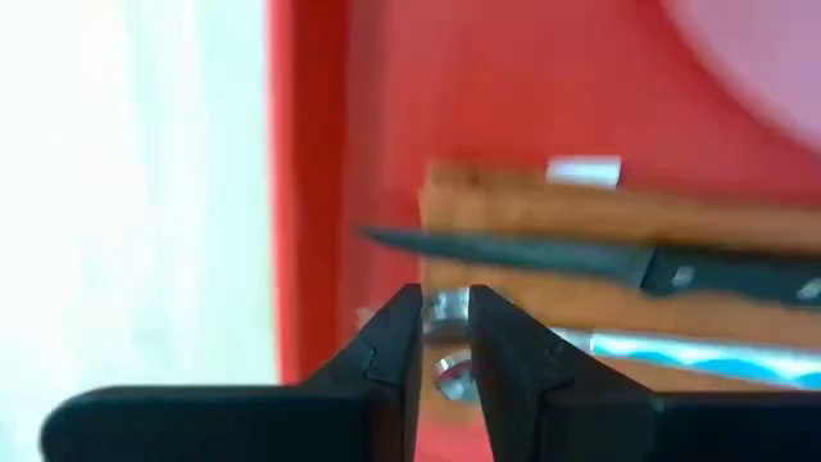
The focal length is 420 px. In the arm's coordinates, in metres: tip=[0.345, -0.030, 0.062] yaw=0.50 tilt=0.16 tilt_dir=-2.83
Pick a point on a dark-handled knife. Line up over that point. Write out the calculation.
Dark-handled knife: pixel (515, 254)
Spot straight below the gripper: (461, 248)
Error right in the image: about 0.020 m
Error up in the image: about -0.002 m
Image right, in the arm's axes = (cos(yaw), sin(yaw)) = (cos(0.50), sin(0.50)) = (0.878, 0.479)
Image up, in the arm's axes = (-sin(yaw), cos(yaw)) = (-0.479, 0.878)
Move = error right * image right + error up * image up = 0.020 * (0.878, 0.479) + (-0.002) * (-0.479, 0.878) = (0.019, 0.008) m
New position = tip + move = (0.345, -0.030) + (0.019, 0.008) = (0.364, -0.022) m
Distance to move = sqrt(0.019^2 + 0.008^2) = 0.021 m
Lined up before the move (within 0.02 m)? 0.021 >= 0.02, so no
